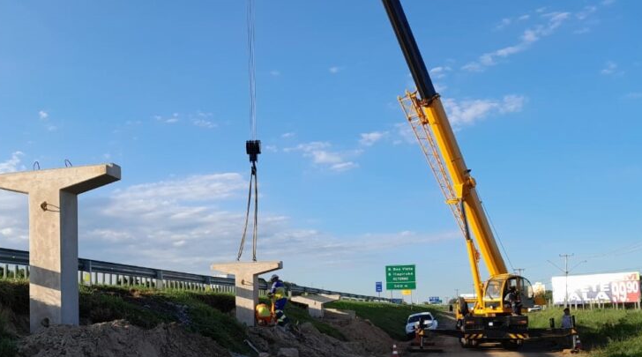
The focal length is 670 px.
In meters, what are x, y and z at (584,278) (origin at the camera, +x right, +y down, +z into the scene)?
(29.79, 11.27, 75.79)

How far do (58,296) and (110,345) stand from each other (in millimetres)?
1588

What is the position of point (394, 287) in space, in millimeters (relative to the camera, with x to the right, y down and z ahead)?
(6473, 9607, 58976)

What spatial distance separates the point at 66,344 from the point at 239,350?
6.73 metres

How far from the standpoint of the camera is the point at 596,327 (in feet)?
97.9

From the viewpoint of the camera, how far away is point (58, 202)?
447 inches

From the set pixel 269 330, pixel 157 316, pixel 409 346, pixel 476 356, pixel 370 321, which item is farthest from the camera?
pixel 370 321

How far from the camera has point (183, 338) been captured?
1256cm

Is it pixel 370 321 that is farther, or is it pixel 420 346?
pixel 370 321

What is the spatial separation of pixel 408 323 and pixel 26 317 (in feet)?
102

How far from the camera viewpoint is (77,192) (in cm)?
1177

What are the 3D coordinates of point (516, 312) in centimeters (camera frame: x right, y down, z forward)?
(776, 532, 2662)

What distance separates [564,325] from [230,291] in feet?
45.8

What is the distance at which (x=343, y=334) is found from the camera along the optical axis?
31292 mm

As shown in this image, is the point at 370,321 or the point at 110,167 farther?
the point at 370,321

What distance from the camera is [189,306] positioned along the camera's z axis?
60.4 feet

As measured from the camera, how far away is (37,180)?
38.0 ft

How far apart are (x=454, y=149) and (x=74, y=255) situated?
59.7 ft

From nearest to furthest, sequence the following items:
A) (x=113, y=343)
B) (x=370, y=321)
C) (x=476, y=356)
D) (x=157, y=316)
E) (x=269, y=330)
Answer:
(x=113, y=343)
(x=157, y=316)
(x=269, y=330)
(x=476, y=356)
(x=370, y=321)

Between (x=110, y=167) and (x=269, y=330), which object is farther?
(x=269, y=330)

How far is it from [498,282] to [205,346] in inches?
656

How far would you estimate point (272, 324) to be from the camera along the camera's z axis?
21839 millimetres

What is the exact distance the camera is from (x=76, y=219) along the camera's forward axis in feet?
38.8
